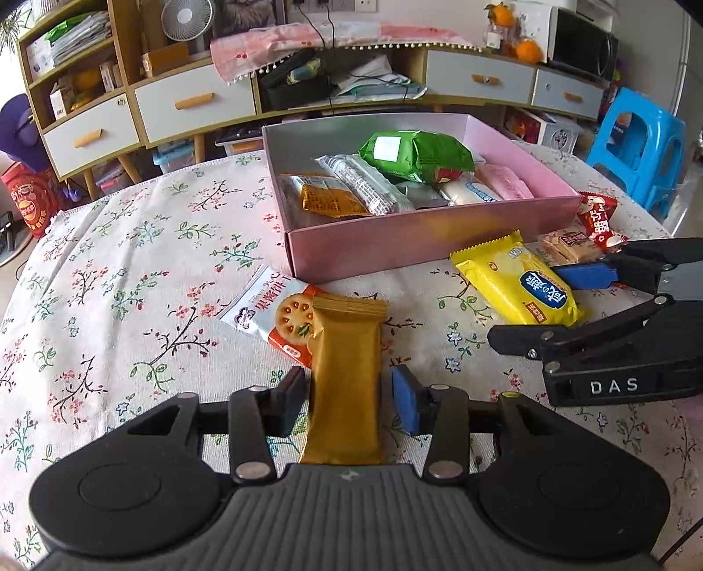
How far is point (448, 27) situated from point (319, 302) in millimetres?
1316

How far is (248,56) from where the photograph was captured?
0.703 meters

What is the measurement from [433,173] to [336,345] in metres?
0.163

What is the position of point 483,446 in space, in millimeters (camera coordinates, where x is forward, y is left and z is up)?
(138, -66, -72)

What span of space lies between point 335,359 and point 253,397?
64mm

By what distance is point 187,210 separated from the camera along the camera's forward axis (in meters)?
0.278

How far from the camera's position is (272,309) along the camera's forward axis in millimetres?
186

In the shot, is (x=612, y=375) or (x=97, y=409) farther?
(x=97, y=409)

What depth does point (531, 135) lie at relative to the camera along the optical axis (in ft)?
3.686

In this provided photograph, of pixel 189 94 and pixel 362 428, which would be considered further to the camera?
pixel 189 94

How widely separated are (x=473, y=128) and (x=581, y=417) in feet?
1.108

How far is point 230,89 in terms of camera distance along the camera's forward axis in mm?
772

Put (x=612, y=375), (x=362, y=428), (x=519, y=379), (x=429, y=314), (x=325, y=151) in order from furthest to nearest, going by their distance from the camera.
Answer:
(x=325, y=151), (x=429, y=314), (x=519, y=379), (x=362, y=428), (x=612, y=375)

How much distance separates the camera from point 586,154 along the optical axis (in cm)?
112.3

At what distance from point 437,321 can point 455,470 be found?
0.454 ft

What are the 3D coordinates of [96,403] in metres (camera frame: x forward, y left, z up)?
(0.150, 0.156, -0.065)

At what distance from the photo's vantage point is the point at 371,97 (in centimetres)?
87.3

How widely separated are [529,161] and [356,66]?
88.0 centimetres

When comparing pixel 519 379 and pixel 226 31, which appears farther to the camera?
pixel 226 31

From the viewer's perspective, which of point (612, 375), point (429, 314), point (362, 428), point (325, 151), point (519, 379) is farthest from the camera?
point (325, 151)

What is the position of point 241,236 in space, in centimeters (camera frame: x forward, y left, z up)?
(24.7, 8.5, 4.9)

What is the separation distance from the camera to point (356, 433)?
0.432 ft

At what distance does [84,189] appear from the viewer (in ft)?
2.800
